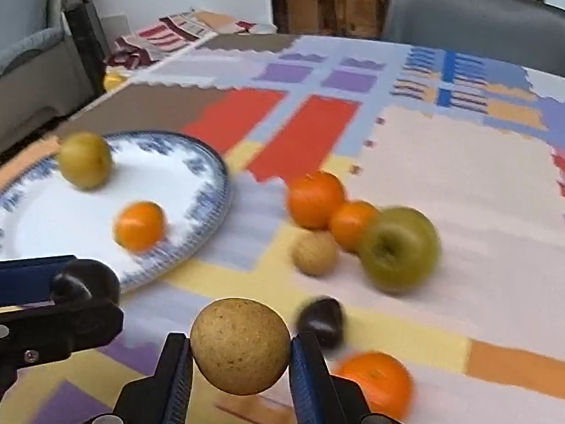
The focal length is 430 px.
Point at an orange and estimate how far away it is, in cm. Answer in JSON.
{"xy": [385, 383], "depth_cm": 16.6}
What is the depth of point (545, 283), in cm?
22.8
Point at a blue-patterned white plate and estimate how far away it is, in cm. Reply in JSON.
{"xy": [39, 217], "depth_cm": 33.3}
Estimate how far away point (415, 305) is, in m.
0.233
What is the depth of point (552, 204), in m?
0.285
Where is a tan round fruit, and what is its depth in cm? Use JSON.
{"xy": [316, 249], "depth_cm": 24.7}
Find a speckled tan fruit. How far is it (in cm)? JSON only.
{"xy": [239, 339], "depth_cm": 11.0}
